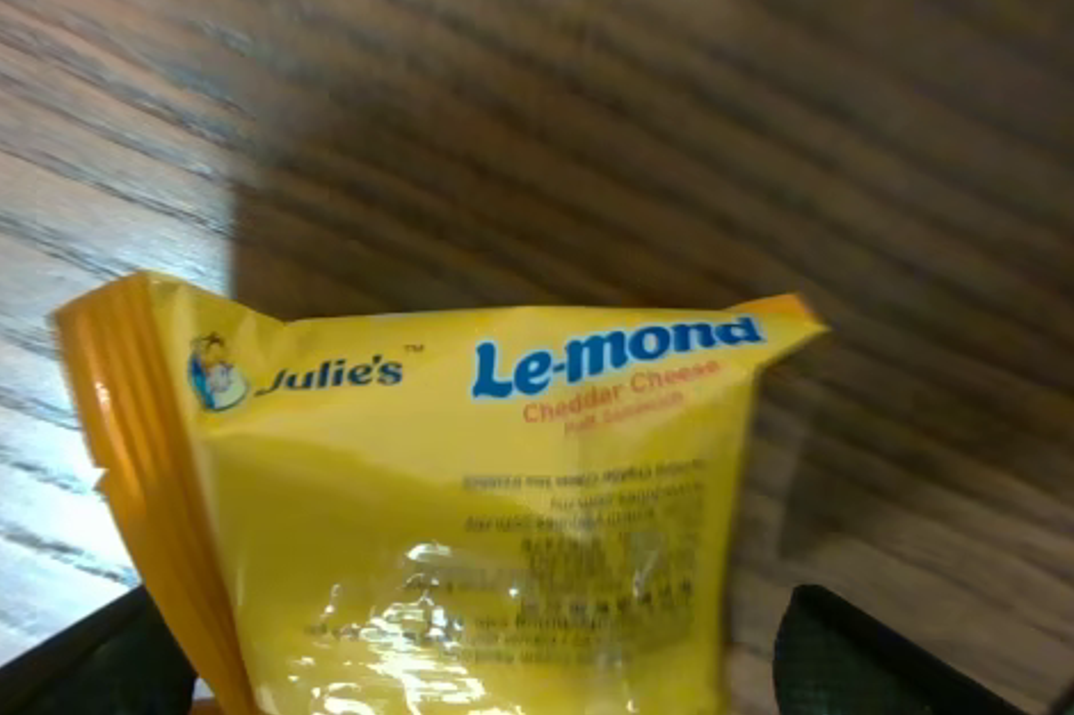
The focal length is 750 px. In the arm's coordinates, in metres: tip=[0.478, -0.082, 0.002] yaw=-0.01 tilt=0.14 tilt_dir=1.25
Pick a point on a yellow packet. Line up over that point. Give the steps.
Yellow packet: at (421, 492)
Where the gripper would land: (473, 622)
Offset right in the image ≈ -0.005 m
Offset up in the image ≈ 0.025 m
Image right, in the arm's axes = (cos(yaw), sin(yaw)) = (cos(-0.01), sin(-0.01)) = (1.000, -0.010)
Image up, in the arm's axes = (-sin(yaw), cos(yaw)) = (0.010, 1.000)
Move = offset right × image right + offset up × image up = -0.005 × (1.000, -0.010) + 0.025 × (0.010, 1.000) = (-0.005, 0.025) m
New position = tip + move = (0.478, -0.082) + (-0.005, 0.025) = (0.473, -0.057) m
Length of the move = √((-0.005)² + 0.025²) = 0.025 m
Lined up before moving (within 0.02 m)? 0.025 ≥ 0.02, so no
